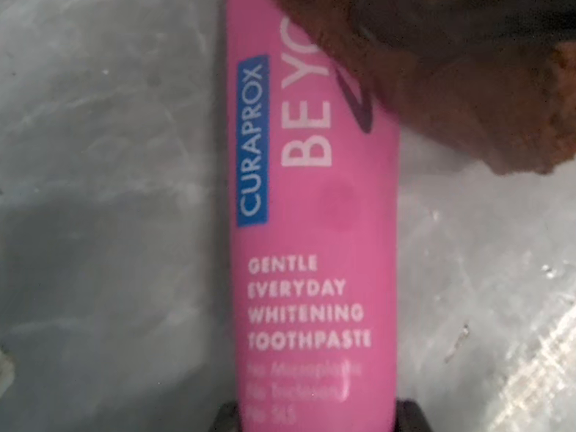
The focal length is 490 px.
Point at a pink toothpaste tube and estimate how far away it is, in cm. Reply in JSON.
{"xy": [315, 139], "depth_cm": 9.3}
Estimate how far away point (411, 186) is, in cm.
11.4
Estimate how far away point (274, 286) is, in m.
0.089
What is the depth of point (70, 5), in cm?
12.2
